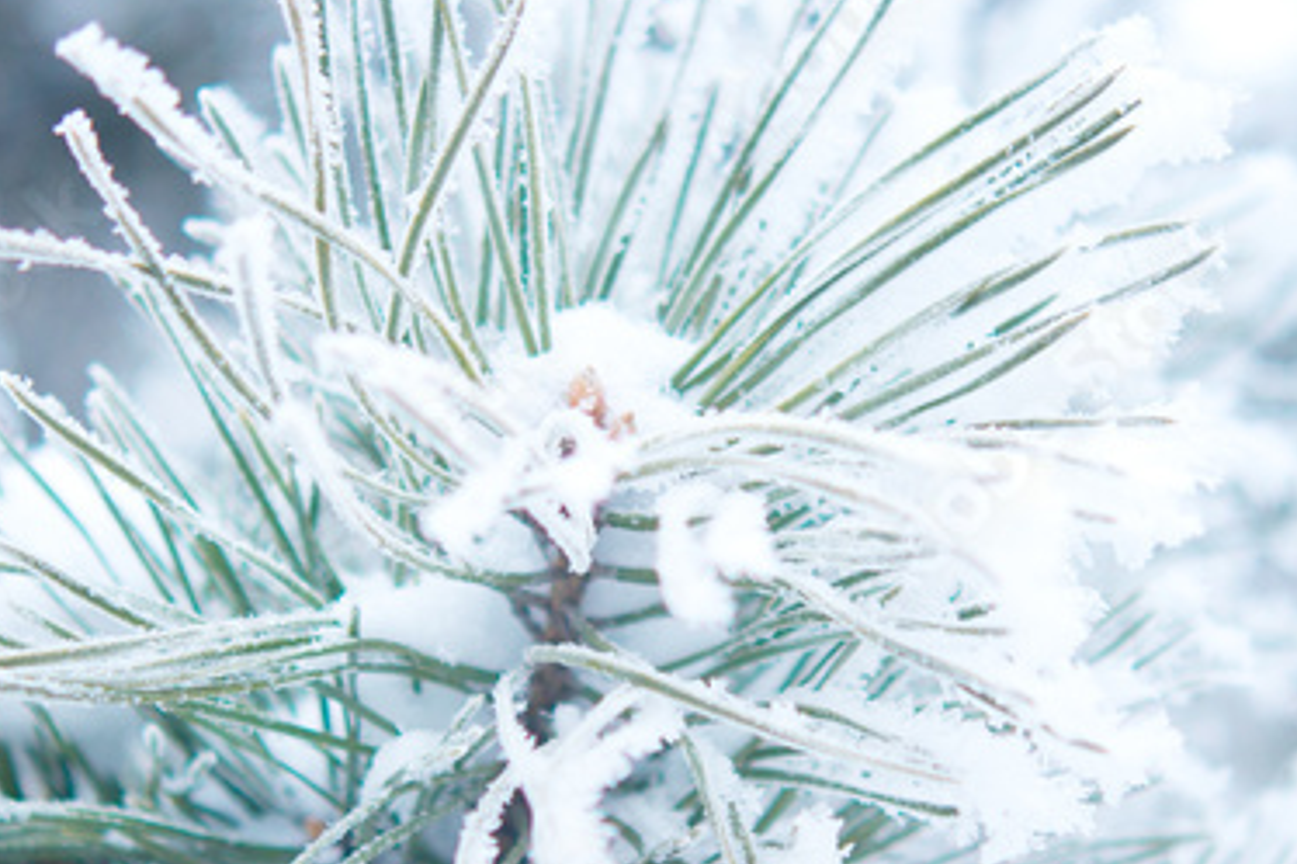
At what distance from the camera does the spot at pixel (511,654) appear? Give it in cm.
17.7

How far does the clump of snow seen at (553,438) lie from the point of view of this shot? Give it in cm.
16.2

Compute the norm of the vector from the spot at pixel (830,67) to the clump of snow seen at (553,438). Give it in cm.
4.2

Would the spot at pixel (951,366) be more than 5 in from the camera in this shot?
yes

